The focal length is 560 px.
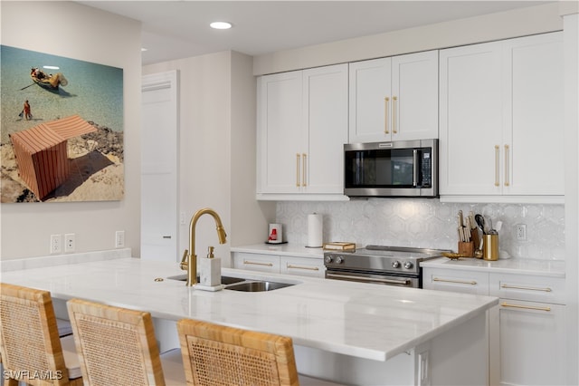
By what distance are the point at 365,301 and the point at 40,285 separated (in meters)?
1.52

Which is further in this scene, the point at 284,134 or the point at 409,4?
the point at 284,134

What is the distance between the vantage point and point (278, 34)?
4.23m

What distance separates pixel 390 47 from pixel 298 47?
2.66 ft

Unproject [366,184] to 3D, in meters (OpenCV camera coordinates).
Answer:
(0.58, -0.06, 4.24)

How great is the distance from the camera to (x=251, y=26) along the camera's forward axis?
13.2 feet

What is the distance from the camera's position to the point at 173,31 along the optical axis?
13.5 feet

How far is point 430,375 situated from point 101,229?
241 centimetres

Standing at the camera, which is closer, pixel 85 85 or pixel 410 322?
pixel 410 322

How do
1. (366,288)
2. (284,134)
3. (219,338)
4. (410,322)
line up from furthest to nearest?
1. (284,134)
2. (366,288)
3. (410,322)
4. (219,338)

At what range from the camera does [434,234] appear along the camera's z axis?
14.2 ft

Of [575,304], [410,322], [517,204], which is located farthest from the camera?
[517,204]

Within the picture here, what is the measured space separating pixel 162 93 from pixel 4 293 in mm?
3288

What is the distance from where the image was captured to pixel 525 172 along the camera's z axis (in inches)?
143

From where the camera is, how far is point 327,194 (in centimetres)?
453

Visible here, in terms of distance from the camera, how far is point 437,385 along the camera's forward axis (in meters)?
2.00

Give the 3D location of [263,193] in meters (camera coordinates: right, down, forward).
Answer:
(-0.22, 0.00, 4.89)

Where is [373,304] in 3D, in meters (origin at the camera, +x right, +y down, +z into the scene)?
(0.33, 0.44, 2.21)

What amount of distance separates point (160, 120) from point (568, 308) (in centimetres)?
368

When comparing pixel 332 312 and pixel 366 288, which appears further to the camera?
pixel 366 288

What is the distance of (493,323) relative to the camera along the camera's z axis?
3514mm

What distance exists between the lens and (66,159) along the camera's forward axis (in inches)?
133

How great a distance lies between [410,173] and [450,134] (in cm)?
38
